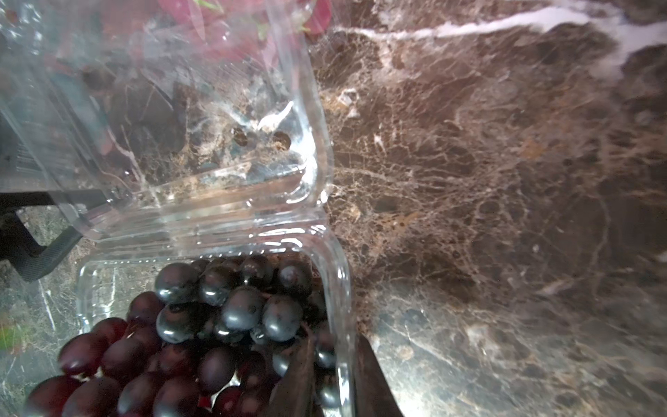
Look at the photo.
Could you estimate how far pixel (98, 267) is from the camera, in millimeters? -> 237 mm
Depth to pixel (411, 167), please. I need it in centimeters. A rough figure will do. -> 13 cm
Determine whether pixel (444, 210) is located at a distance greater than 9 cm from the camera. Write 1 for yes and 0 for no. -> 1
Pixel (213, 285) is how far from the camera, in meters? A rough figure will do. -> 0.11 m
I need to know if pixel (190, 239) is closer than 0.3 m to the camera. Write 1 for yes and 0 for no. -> 1
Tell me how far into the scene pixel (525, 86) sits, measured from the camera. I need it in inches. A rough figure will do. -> 4 in
